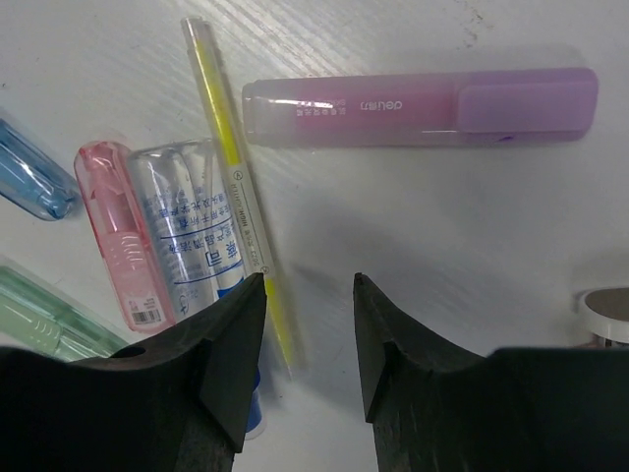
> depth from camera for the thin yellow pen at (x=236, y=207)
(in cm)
Approx. 14.9 cm.
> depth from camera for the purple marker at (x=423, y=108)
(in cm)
Approx. 13.0 cm.
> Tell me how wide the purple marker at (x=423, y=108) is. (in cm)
Approx. 2.5 cm.
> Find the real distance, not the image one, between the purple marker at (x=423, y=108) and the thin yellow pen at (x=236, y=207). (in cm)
Approx. 7.7 cm.
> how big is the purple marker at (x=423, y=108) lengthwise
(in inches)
Approx. 4.7 in.
